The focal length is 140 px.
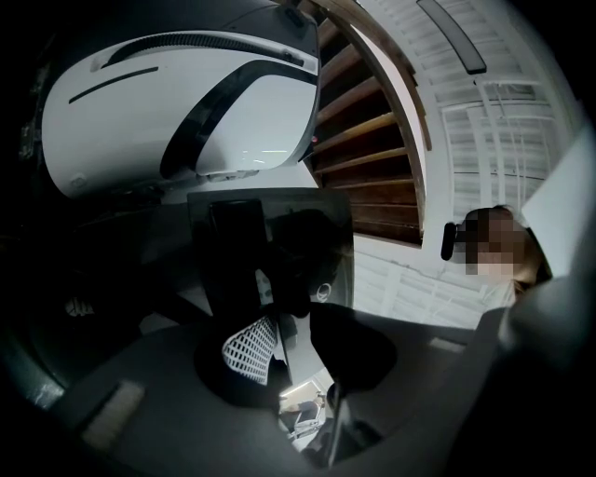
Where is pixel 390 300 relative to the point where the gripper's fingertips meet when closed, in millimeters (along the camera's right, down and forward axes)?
(1396, 875, 1626)

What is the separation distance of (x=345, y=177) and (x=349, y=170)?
0.352 ft

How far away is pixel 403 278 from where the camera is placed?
5.446ft

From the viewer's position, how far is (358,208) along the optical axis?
6.007 feet

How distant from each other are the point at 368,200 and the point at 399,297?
1.525m

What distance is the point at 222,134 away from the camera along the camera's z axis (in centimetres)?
27.6

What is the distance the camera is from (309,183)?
6.124 ft

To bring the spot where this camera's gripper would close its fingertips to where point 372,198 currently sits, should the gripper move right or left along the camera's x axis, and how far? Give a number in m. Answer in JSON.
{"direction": "right", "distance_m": 0.887}

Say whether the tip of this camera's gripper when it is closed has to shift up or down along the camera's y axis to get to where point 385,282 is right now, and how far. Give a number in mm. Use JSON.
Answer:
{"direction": "down", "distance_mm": 657}

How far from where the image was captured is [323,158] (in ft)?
5.161

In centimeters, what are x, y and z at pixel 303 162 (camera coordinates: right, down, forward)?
(10.9, -99.5, 174.2)

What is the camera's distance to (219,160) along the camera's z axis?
337 millimetres

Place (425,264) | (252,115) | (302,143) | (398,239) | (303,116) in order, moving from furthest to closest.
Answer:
(398,239)
(425,264)
(302,143)
(303,116)
(252,115)

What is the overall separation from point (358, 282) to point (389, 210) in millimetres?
1517

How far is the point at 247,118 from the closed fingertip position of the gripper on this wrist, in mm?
416

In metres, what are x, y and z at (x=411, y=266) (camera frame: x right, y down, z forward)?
(1.315, 0.336, 1.315)

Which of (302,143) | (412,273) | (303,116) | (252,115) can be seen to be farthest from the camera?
(412,273)

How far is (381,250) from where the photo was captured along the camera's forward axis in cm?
163.2

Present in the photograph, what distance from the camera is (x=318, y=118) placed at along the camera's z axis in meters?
1.141

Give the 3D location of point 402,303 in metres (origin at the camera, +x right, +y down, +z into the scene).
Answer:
(1.615, 0.990, 1.698)

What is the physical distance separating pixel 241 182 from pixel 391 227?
1.914 m

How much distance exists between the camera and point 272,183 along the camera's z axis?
1.656 meters

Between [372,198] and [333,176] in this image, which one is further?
[333,176]

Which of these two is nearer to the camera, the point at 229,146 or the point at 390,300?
the point at 229,146

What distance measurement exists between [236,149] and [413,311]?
260.4 centimetres

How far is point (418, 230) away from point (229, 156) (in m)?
1.820
